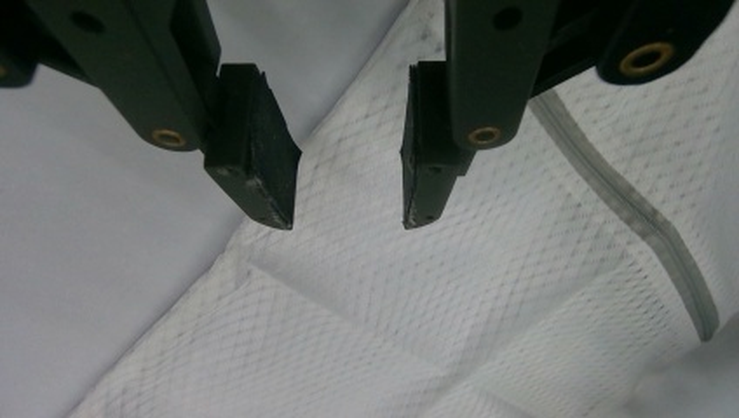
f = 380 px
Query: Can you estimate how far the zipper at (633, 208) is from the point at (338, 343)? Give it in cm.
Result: Roughly 16.3 cm in a straight line.
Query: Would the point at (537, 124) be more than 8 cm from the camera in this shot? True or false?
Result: true
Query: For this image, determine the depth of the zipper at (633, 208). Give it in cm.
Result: Around 18.9 cm.
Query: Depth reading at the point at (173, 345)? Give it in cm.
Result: About 16.8 cm from the camera.
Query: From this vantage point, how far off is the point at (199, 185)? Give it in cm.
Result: Maybe 14.0 cm.
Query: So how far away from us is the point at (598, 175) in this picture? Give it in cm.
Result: Close to 17.8 cm.
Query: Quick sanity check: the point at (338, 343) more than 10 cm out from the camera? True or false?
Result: true
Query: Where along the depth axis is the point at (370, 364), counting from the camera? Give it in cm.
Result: Close to 20.2 cm.
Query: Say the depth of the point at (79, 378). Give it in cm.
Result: 16.5 cm, roughly.
